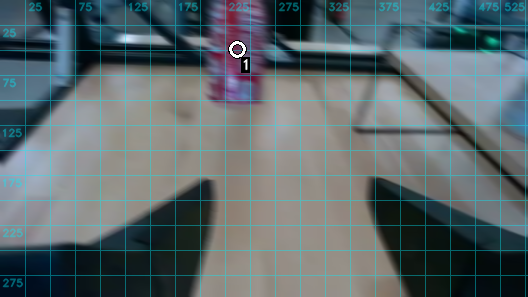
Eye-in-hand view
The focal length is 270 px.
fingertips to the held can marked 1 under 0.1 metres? No
